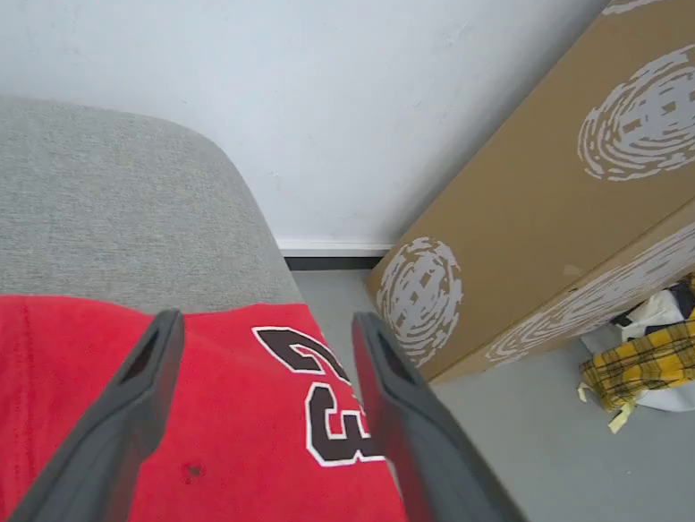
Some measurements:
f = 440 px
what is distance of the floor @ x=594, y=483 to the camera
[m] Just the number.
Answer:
0.761
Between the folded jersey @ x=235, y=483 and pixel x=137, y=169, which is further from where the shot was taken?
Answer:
pixel x=137, y=169
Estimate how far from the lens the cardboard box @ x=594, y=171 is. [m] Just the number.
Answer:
0.585
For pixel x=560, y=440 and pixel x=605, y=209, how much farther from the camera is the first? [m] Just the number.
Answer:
0.209
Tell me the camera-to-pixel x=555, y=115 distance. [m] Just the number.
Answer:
0.620
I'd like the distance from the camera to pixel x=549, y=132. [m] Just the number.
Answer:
0.624
